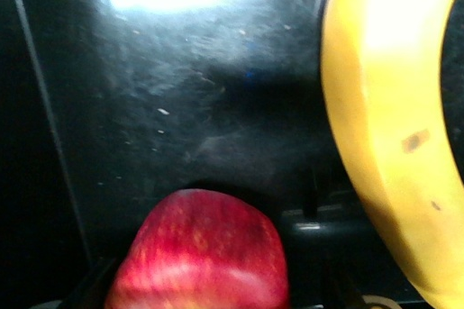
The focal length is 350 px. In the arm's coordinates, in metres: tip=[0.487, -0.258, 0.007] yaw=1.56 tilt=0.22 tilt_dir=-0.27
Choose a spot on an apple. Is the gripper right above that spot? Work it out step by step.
Apple: pixel (198, 271)
Spot straight below the gripper: (222, 265)
Offset right in the picture ≈ -0.002 m
Offset up in the picture ≈ 0.027 m
Picture right, in the arm's axes = (cos(yaw), sin(yaw)) = (cos(1.56), sin(1.56)) = (0.011, 1.000)
Picture up, in the arm's axes = (-sin(yaw), cos(yaw)) = (-1.000, 0.011)
Move = offset right * picture right + offset up * picture up = -0.002 * (0.011, 1.000) + 0.027 * (-1.000, 0.011) = (-0.027, -0.002) m
Goal = tip + move = (0.487, -0.258) + (-0.027, -0.002) = (0.460, -0.260) m
Length of the move = sqrt((-0.027)^2 + (-0.002)^2) = 0.027 m
Lined up (within 0.02 m)? 0.027 >= 0.02, so no
